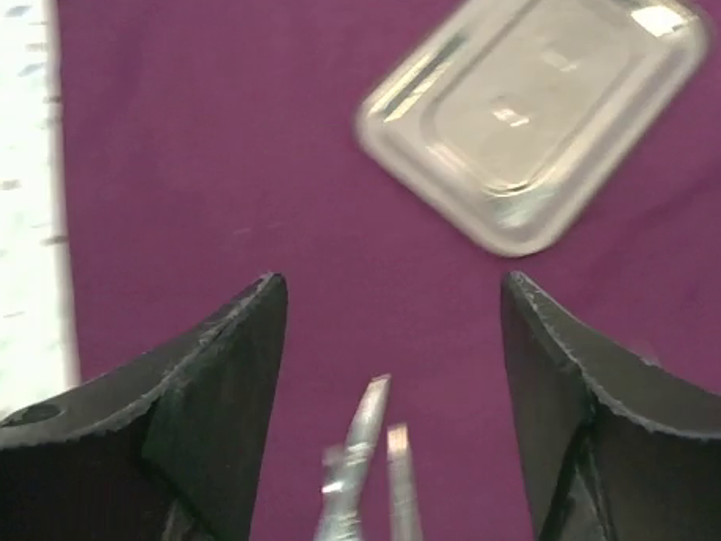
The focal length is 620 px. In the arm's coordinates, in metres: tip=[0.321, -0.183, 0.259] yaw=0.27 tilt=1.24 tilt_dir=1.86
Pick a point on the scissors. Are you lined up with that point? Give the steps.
Scissors: at (347, 464)
Going straight down, the gripper lands at: (431, 379)
Offset right in the image ≈ -0.050 m
Offset up in the image ≈ -0.047 m
Image right, in the arm's axes = (cos(yaw), sin(yaw)) = (cos(0.27), sin(0.27)) = (0.964, 0.267)
Image up, in the arm's axes = (-sin(yaw), cos(yaw)) = (-0.267, 0.964)
Move = offset right * image right + offset up * image up = -0.050 * (0.964, 0.267) + (-0.047) * (-0.267, 0.964) = (-0.036, -0.059) m
Target = tip + move = (0.321, -0.183) + (-0.036, -0.059) = (0.285, -0.242) m
Distance to move = sqrt((-0.036)^2 + (-0.059)^2) = 0.069 m
Lined up (within 0.02 m)? 0.069 >= 0.02, so no
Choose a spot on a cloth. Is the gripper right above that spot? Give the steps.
Cloth: at (221, 66)
Going straight down, the gripper lands at: (431, 379)
Offset right in the image ≈ -0.157 m
Offset up in the image ≈ 0.225 m
Image right, in the arm's axes = (cos(yaw), sin(yaw)) = (cos(0.27), sin(0.27)) = (0.964, 0.267)
Image up, in the arm's axes = (-sin(yaw), cos(yaw)) = (-0.267, 0.964)
Move = offset right * image right + offset up * image up = -0.157 * (0.964, 0.267) + 0.225 * (-0.267, 0.964) = (-0.211, 0.175) m
Target = tip + move = (0.321, -0.183) + (-0.211, 0.175) = (0.110, -0.008) m
Distance to move = sqrt((-0.211)^2 + 0.175^2) = 0.274 m
Lined up (within 0.02 m)? 0.274 >= 0.02, so no
